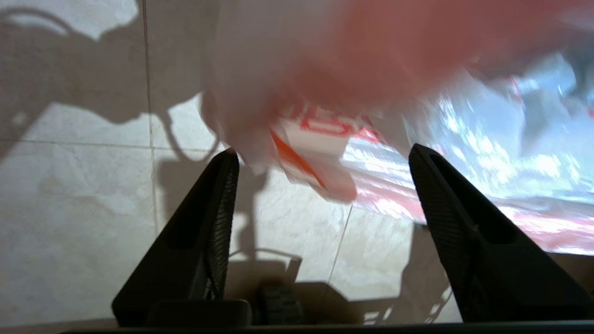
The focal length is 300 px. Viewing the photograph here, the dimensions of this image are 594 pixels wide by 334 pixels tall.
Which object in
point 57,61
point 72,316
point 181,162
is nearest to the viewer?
point 57,61

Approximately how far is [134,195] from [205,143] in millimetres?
125

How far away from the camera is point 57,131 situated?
1.156 ft

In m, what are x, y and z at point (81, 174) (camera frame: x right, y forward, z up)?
(-0.276, 0.382, -0.004)

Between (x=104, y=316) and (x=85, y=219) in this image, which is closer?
(x=85, y=219)

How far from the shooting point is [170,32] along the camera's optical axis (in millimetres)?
330

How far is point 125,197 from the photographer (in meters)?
0.411

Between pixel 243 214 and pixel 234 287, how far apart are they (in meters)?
0.160

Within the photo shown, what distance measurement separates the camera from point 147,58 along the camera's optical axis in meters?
0.337

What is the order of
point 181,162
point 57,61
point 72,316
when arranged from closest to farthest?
point 57,61 < point 181,162 < point 72,316

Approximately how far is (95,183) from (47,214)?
80 mm

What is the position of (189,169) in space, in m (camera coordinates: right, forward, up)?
(-0.148, 0.413, 0.003)

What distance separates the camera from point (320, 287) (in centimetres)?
59.0

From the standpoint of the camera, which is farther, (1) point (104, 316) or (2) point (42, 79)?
(1) point (104, 316)

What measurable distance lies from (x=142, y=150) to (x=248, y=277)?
0.937 feet

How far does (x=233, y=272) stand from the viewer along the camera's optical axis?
0.523 meters

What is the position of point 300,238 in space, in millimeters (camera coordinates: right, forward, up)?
(8, 519, -116)

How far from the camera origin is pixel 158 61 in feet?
1.120

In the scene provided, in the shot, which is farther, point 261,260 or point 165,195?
point 261,260

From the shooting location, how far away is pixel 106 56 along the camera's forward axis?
1.075 ft

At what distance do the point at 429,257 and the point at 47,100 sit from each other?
68.0 centimetres

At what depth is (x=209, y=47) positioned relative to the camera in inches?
13.65

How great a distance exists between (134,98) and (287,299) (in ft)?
1.213
